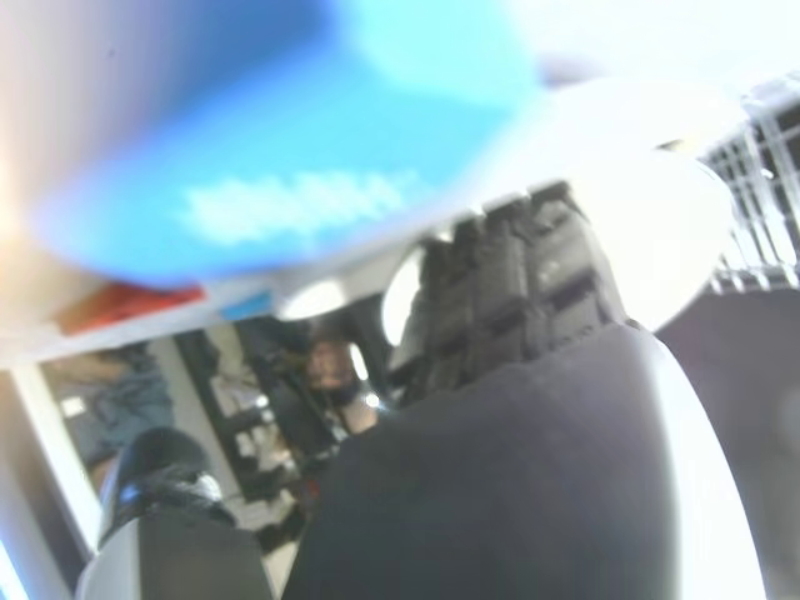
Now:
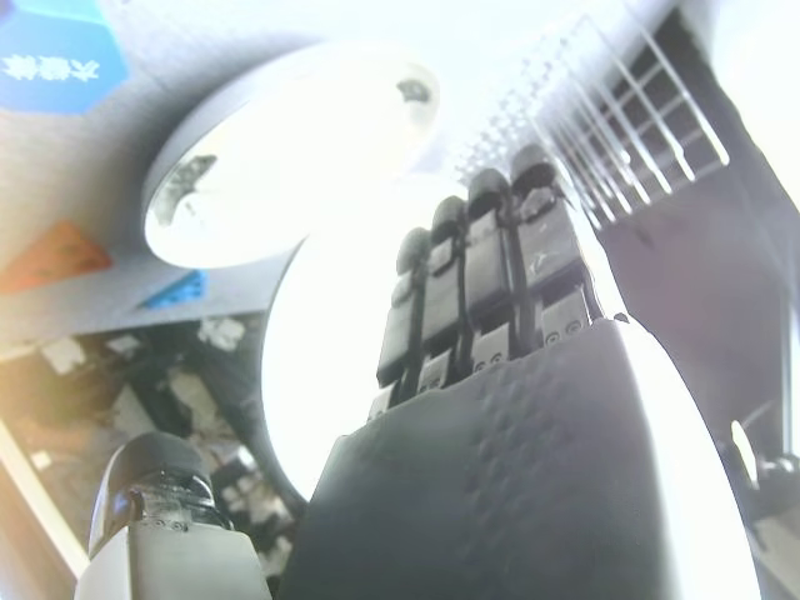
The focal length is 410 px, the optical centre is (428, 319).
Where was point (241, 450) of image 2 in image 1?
[261, 399]
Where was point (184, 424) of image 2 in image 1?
[210, 364]
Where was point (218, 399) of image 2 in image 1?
[246, 347]
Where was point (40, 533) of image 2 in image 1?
[67, 513]
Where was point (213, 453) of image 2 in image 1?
[233, 397]
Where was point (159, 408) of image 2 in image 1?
[189, 345]
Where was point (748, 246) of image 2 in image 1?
out of view
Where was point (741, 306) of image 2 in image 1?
out of view
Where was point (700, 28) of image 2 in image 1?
out of view
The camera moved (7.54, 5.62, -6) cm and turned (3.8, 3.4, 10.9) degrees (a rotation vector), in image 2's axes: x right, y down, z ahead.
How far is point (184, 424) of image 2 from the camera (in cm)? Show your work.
Match in image 1: (210, 364)
Lens distortion: small
With the camera's turn undone = (210, 364) rotated by (-3.8, -3.4, -10.9) degrees = (191, 439)
Disparity in y = 439 − 424 = 15 px
Pixels from centre = 439 − 319 = 120 px
Depth = (focal length × move down − pixels from centre × move ahead) / disparity = (410 × 5.62 − 120 × (-6)) / 15 = (2304.2 − (-720)) / 15 = 3024.2 / 15 = 201.6 cm
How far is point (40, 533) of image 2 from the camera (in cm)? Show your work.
Match in image 1: (67, 513)
Lens distortion: too large to triangulate
Depth by eye ≈ 41.8 cm
